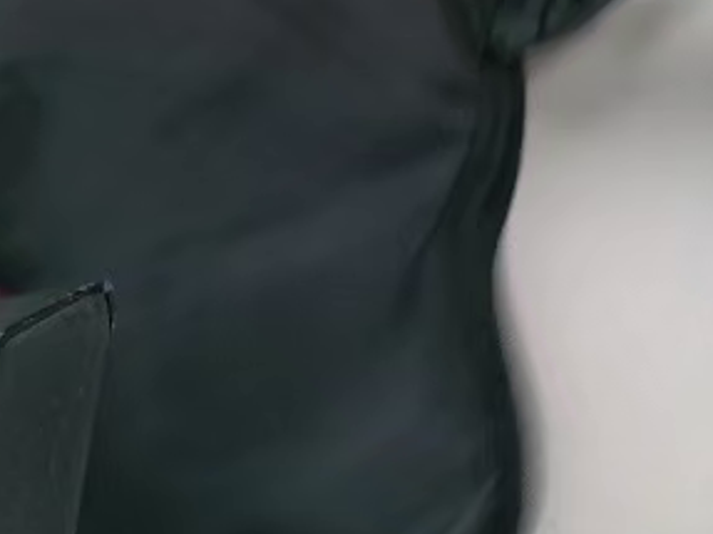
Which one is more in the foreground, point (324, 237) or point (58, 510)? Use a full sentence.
Comparing how far point (324, 237) and point (58, 510) are from the camera, the nearer is point (58, 510).

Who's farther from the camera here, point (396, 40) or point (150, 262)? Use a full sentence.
Comparing point (150, 262) and point (396, 40), the more distant object is point (396, 40).

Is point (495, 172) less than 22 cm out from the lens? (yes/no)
No.

